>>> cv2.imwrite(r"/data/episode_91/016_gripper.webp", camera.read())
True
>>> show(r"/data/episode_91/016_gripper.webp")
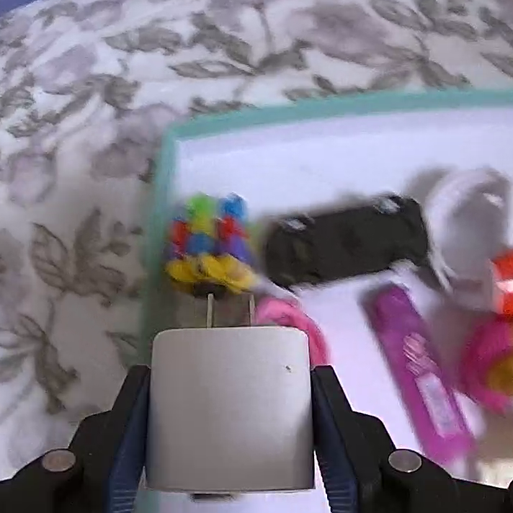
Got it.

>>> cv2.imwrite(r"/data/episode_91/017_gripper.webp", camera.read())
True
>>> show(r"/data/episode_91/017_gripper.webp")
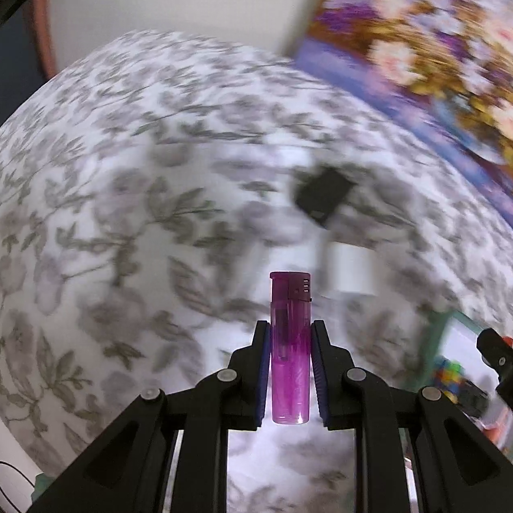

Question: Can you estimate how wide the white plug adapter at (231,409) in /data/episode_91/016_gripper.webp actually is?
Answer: 3.9 cm

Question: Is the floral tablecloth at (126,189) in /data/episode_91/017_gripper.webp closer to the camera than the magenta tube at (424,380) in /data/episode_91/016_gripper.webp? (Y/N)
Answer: N

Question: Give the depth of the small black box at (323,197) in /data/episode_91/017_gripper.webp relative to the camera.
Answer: 21.3 cm

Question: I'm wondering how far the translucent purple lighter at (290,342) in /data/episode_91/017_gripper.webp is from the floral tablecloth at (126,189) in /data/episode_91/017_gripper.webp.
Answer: 21.5 cm

